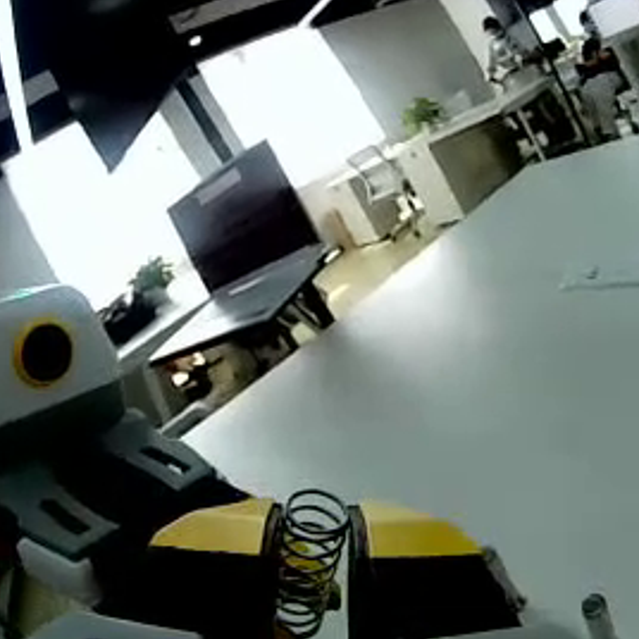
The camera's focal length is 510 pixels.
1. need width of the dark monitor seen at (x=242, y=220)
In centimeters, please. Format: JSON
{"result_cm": 22.0}
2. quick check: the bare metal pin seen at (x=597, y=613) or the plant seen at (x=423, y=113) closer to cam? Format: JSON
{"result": "bare metal pin"}
